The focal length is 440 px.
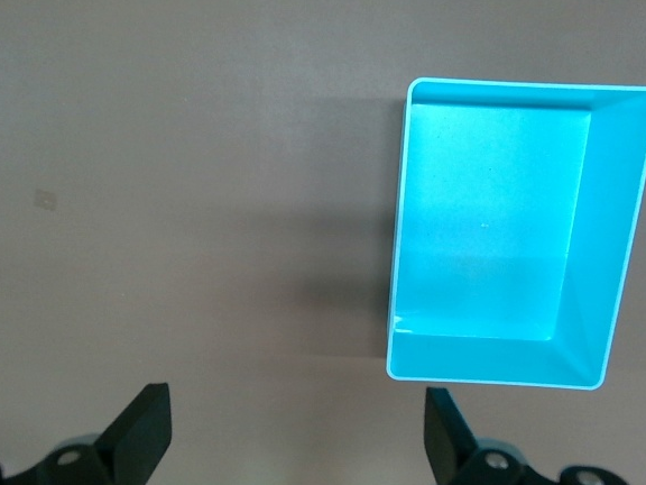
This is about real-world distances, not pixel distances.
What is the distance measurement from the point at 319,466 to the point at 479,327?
30.8 cm

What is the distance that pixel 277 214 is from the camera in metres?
0.552

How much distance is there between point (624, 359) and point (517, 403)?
15.2 centimetres

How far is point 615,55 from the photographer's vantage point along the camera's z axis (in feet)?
1.608

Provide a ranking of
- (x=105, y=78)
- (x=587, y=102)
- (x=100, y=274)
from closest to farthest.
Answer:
(x=587, y=102), (x=105, y=78), (x=100, y=274)

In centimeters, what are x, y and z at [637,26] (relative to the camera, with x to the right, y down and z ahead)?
(35.8, -24.6, 48.2)

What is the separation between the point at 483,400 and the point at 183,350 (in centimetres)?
42.1

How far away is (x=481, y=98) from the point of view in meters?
0.480

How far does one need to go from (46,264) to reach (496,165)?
1.960 ft

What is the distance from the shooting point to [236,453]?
2.078 ft

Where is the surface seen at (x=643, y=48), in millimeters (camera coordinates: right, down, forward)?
(368, -223, 487)

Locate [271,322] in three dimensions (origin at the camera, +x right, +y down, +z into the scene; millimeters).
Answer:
(-68, 107, 584)

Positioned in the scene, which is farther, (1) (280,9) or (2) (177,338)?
(2) (177,338)

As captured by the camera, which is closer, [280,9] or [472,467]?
[472,467]

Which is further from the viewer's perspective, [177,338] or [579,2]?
[177,338]

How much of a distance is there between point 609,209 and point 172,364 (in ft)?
1.910

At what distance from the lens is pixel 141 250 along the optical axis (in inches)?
22.48

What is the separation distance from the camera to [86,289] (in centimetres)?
58.7

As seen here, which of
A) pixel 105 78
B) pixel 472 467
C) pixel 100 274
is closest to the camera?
pixel 472 467

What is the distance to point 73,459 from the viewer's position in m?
0.106

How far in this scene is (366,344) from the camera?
58.5cm

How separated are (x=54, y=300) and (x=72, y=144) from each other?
0.214 metres

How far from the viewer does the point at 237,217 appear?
1.819 ft
